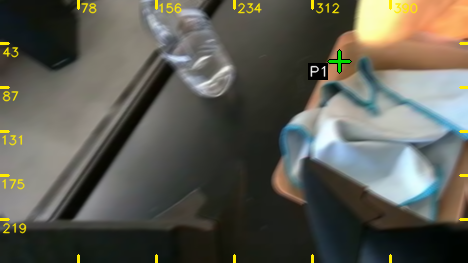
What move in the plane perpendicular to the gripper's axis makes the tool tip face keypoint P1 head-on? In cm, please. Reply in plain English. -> 12.2 centimetres right and 1.4 centimetres up, then it's aligned.
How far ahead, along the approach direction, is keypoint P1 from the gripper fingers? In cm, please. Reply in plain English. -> Roughly 29.2 centimetres ahead of the tips.
